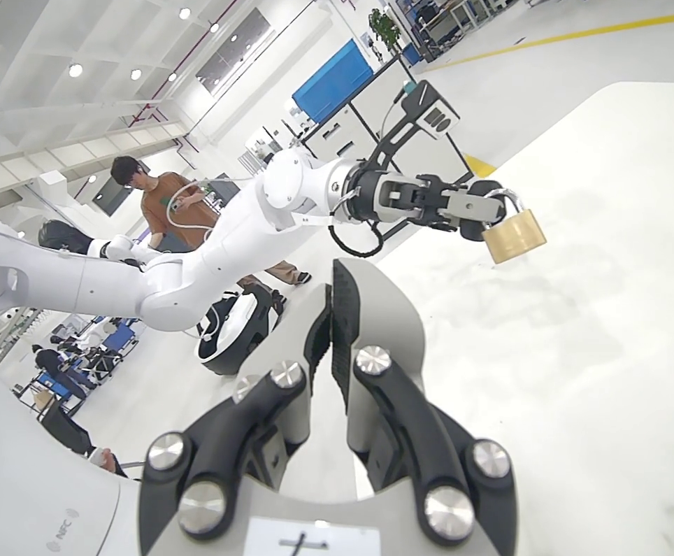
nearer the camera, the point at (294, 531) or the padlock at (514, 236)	the point at (294, 531)
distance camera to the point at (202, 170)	231.5 inches
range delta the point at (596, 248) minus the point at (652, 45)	-60.4 inches
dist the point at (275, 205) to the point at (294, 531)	15.9 inches
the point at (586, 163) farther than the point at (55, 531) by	7.3 inches
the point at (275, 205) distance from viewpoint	17.0 inches
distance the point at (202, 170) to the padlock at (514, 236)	252.9 inches
